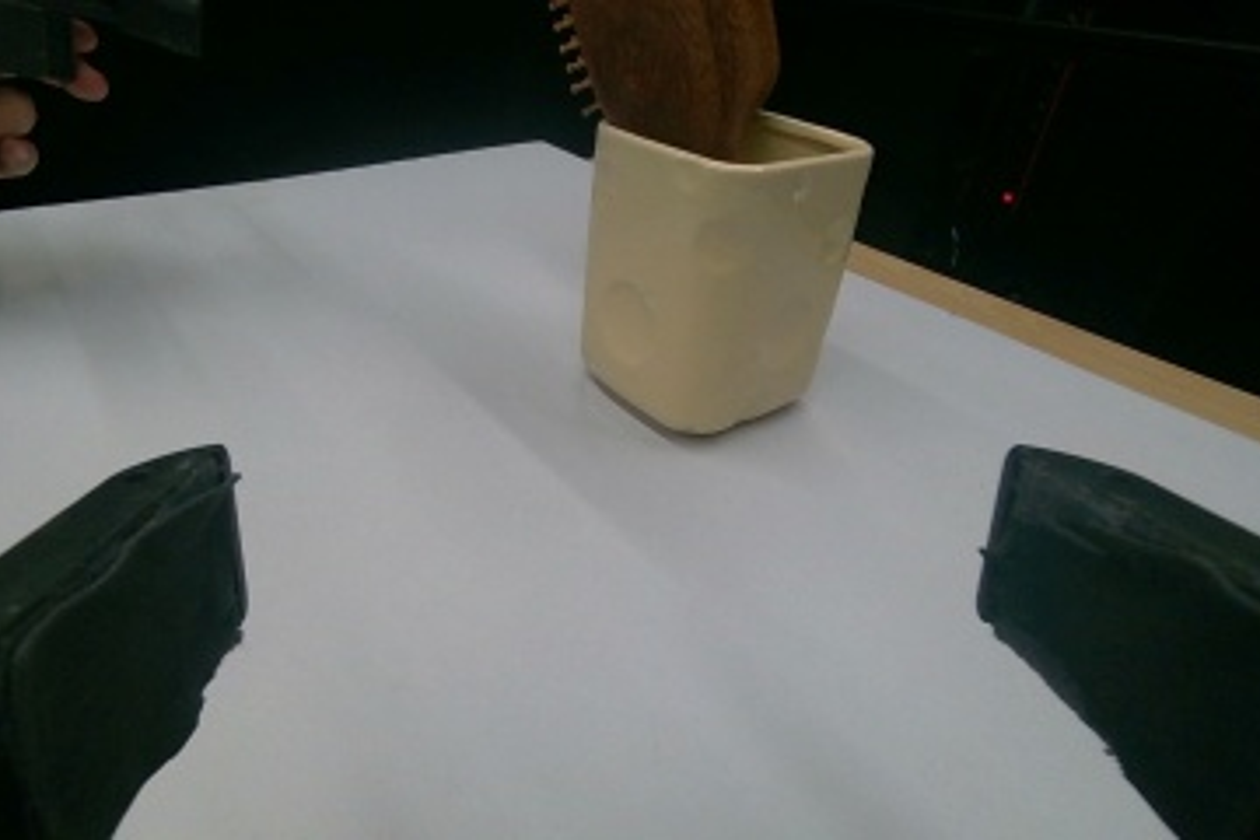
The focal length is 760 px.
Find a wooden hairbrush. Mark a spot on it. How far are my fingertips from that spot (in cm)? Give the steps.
Where the fingertips would meet: at (604, 463), depth ≈ 11.2 cm
Wooden hairbrush: at (673, 61), depth ≈ 26.2 cm
Ahead = object depth - fingertip depth = 26.2 - 11.2 = 15.0 cm
Right of the fingertips ≈ 3.6 cm
Down from the fingertips ≈ -13.0 cm
Straight-line distance = sqrt(ahead^2 + right^2 + down^2) = sqrt(15.0^2 + 3.6^2 + (-13.0)^2) = 20.2 cm
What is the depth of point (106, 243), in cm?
44.4
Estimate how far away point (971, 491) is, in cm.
28.5
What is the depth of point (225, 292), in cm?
39.9
